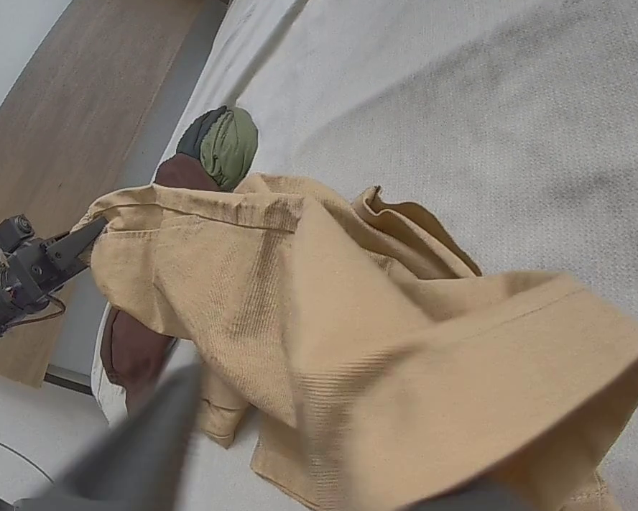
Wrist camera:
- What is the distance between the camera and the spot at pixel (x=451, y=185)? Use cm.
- 22.5 centimeters
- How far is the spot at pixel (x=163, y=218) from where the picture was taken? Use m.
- 0.290 meters
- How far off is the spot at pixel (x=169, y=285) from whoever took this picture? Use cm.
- 26.2 centimeters
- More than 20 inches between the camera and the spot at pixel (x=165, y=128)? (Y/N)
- Y
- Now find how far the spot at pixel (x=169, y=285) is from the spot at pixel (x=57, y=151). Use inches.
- 33.7 inches
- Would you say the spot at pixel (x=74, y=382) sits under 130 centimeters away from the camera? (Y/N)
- Y
